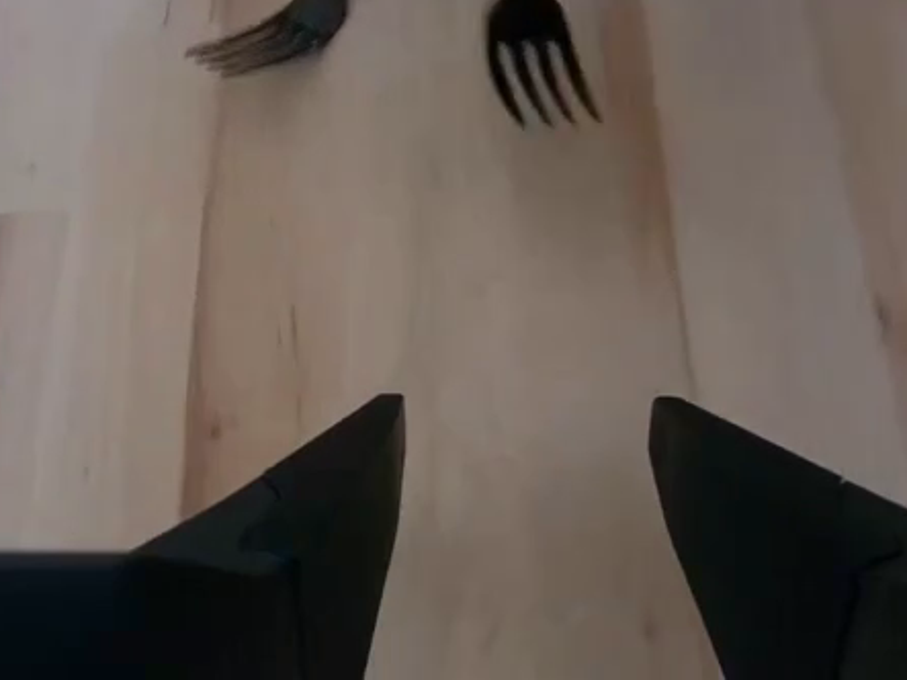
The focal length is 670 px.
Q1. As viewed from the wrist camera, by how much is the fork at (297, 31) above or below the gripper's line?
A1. up by 0.070 m

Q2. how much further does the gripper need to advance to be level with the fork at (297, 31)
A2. 0.139 m

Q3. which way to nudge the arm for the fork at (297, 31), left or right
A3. left

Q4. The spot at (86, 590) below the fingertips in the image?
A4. yes

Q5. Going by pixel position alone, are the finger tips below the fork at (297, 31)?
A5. yes

